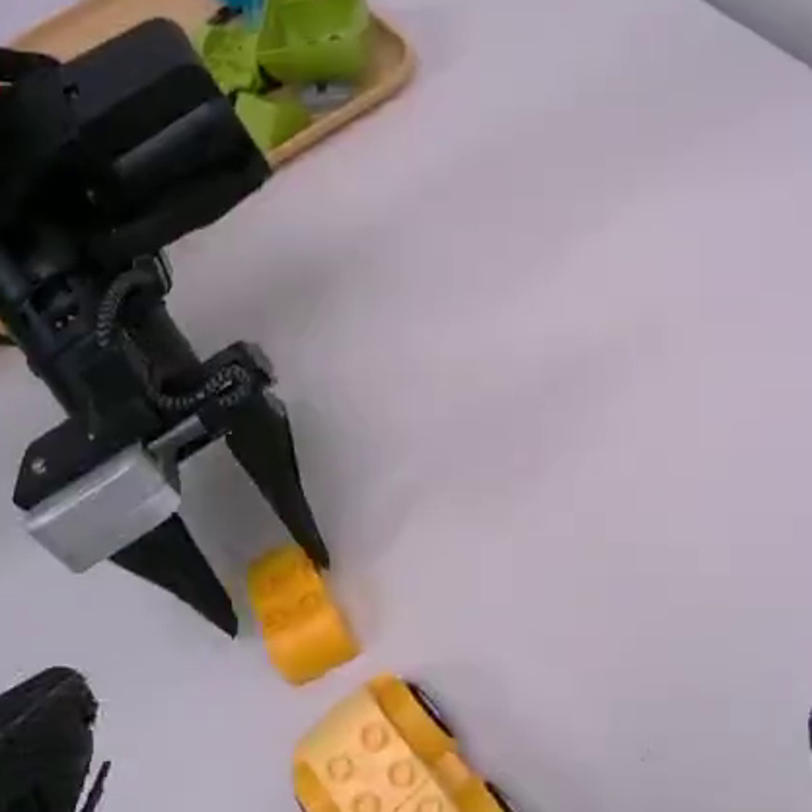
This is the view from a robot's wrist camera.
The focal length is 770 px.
(1) Teleop here — fingers closer to the yellow plastic block at <304, 631> or the yellow car at <386, 787>?
Solution: the yellow car
